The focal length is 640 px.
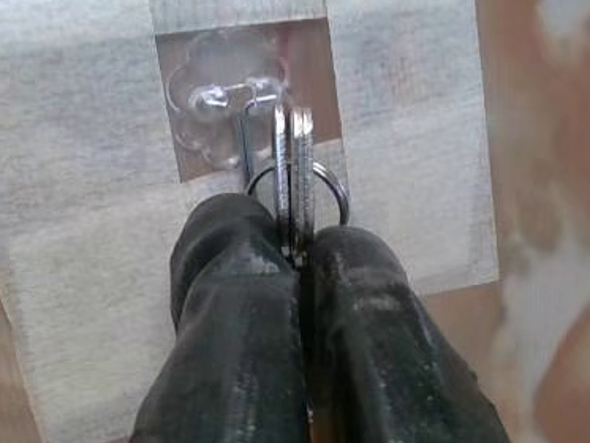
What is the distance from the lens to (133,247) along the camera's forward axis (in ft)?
0.356

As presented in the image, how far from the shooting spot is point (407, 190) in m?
0.131

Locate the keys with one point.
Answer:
(296,165)

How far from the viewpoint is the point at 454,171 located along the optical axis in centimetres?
13.5

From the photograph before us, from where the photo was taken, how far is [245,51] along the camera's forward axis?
11.3 centimetres

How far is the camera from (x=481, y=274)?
5.64 inches

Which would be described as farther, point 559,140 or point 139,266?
point 559,140

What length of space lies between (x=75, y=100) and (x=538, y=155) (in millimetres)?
100

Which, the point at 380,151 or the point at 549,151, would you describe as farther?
the point at 549,151

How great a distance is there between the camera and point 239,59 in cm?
11.2

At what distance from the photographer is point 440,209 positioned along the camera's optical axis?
0.444 ft

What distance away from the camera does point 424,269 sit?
0.446 ft

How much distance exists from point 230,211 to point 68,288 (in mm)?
31

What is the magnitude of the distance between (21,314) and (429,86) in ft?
0.290

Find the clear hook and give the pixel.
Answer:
(219, 108)

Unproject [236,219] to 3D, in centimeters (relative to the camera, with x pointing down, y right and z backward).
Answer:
(0.0, -1.0, -10.7)

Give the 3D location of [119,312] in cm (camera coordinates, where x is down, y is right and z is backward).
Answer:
(1.6, -3.1, -10.9)

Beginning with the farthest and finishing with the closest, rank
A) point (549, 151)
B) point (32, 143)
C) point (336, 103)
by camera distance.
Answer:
point (549, 151) > point (336, 103) > point (32, 143)

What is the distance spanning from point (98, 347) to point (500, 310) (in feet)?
0.300
